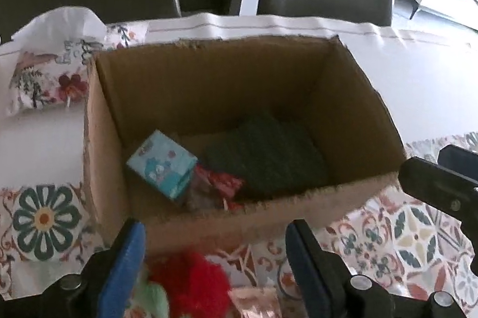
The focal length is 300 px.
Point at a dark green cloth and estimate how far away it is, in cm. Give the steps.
Location: (267, 155)
Edges: (218, 171), (314, 144)
Size in the image = √((314 - 218)² + (171 - 144)²) = 100 px
True size ≈ 11.2 cm
Depth = focal length × true size / size in the image = 300 × 11.2 / 100 = 33.6 cm
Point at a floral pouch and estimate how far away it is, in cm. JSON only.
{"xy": [44, 83], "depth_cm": 33.7}
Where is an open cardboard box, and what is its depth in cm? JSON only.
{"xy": [364, 92], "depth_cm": 24.0}
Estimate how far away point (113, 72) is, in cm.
24.8
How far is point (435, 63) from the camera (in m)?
0.524
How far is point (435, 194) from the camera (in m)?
0.105
